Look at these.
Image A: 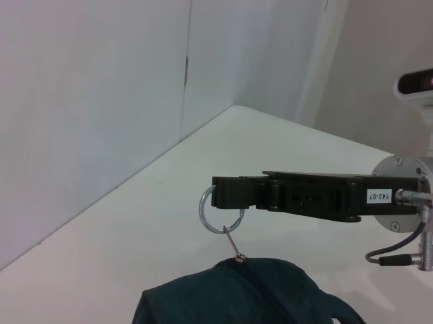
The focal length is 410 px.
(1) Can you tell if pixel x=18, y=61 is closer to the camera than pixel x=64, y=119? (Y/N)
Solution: Y
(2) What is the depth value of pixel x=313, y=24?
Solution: about 108.5 cm
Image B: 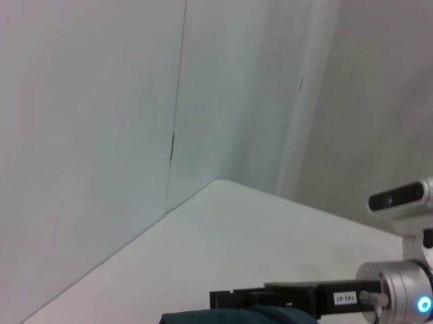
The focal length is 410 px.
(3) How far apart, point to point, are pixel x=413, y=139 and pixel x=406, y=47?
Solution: about 30.4 cm
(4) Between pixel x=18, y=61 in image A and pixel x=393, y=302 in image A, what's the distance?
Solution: about 45.4 cm
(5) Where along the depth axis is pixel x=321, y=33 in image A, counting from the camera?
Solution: about 118.0 cm
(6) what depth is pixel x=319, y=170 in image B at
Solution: about 153.6 cm
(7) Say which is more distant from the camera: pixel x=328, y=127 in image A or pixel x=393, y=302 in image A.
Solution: pixel x=328, y=127 in image A
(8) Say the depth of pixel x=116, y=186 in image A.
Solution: about 56.5 cm
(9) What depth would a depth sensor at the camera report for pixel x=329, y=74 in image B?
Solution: about 141.7 cm
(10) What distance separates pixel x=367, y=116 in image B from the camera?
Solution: about 142.0 cm
